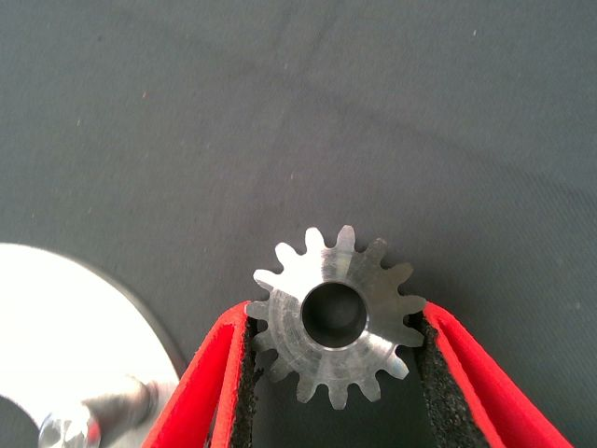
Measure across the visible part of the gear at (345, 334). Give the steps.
Real size: about 3.7 cm
Edges: (305, 253), (378, 399)
Size in the image = sqrt((378 - 305)^2 + (399 - 253)^2) = 163 px
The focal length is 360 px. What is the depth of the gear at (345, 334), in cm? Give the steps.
Distance = focal length * real size / size in the image = 360 * 3.7 / 163 = 8.2 cm
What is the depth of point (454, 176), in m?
0.108
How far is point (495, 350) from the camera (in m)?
0.102
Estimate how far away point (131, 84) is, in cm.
11.8
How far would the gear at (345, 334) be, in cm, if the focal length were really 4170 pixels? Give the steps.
Distance = focal length * real size / size in the image = 4170 * 3.7 / 163 = 94.7 cm
